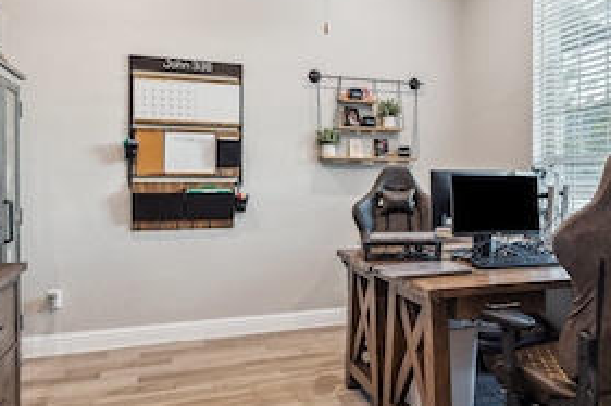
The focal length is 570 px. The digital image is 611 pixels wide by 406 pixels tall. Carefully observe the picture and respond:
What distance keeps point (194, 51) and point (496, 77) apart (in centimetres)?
241

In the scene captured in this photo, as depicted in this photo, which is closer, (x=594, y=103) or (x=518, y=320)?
(x=518, y=320)

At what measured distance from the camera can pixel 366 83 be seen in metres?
4.81

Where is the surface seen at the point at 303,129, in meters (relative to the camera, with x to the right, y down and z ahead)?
(0.03, -0.62, 4.70)

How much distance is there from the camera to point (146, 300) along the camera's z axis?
4.50m

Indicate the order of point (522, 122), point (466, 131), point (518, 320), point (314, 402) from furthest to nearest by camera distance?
point (466, 131) → point (522, 122) → point (314, 402) → point (518, 320)

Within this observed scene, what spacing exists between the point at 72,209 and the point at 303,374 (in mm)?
2022

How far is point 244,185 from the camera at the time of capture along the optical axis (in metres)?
4.62

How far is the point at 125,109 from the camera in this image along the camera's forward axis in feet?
14.5

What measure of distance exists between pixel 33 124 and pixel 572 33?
3.75m

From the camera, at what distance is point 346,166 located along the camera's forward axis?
4794mm

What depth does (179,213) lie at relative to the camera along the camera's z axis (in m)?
4.48

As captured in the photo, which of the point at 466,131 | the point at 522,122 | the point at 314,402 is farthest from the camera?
the point at 466,131

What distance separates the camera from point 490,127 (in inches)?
181

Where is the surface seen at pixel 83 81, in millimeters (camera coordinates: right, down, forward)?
(-1485, -876, 4350)

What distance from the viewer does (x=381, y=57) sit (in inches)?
190

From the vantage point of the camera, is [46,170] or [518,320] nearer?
[518,320]

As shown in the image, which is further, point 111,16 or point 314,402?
point 111,16

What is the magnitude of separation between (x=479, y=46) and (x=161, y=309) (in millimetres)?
3323

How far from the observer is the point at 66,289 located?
4.40 metres

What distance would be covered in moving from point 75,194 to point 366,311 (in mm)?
2419

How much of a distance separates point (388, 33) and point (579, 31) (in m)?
1.73

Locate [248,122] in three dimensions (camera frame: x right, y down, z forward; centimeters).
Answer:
(-39, -65, 460)
